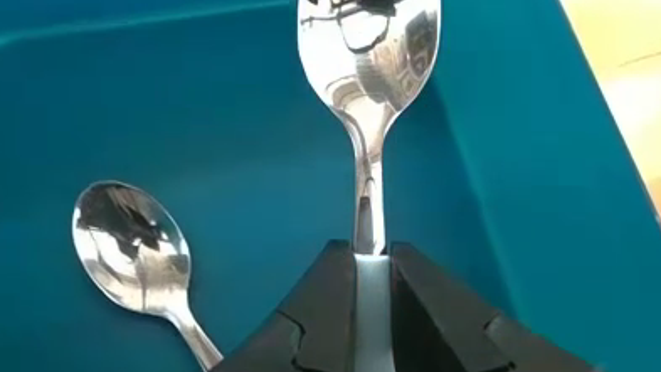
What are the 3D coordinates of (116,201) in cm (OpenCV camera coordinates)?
(-6.5, 0.5, 16.5)

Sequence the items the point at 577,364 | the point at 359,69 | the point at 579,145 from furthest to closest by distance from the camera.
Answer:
1. the point at 579,145
2. the point at 359,69
3. the point at 577,364

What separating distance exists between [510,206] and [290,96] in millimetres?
86

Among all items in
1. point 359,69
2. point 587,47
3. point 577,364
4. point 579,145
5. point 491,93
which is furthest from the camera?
point 587,47

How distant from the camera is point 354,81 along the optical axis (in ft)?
0.348

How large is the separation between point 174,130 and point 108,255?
50 mm

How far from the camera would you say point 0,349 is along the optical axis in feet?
0.522

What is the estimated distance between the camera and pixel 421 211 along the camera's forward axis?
0.628ft

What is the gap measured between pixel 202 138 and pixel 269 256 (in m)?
0.048

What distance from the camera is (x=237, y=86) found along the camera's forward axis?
0.649 ft

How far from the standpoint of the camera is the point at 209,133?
190mm

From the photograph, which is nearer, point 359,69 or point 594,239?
point 359,69

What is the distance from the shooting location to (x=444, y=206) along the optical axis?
19.3cm

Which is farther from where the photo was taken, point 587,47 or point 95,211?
point 587,47

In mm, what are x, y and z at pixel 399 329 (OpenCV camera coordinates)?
(11, 22, 86)

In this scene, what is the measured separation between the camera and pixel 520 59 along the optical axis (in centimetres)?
16.8

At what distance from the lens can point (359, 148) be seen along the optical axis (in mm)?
108

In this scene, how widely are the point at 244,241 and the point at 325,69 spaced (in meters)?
0.088

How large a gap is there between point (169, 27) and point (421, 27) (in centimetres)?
12.9

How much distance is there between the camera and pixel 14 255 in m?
0.168

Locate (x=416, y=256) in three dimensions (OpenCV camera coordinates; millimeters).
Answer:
(15, 13, 99)

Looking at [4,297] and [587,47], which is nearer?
[4,297]

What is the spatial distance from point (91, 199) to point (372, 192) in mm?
100
